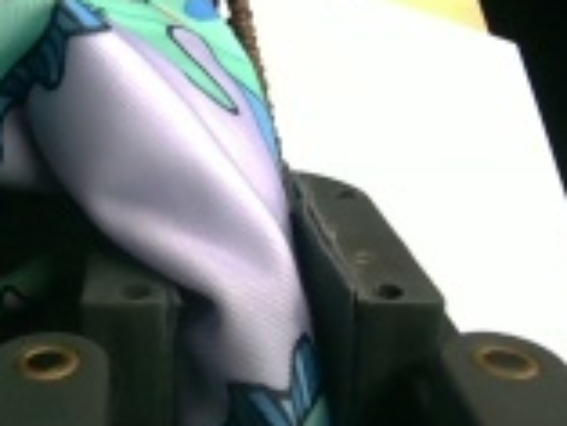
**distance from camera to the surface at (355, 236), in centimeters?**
9.4 centimeters

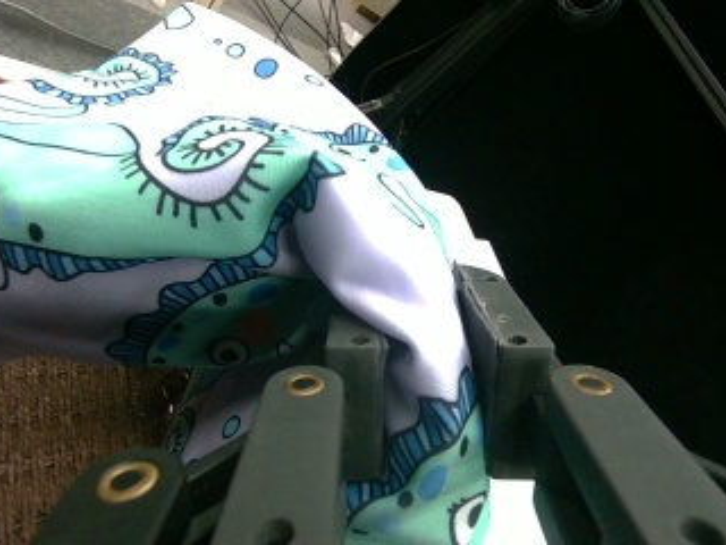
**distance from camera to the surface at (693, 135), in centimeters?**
113.5 centimeters

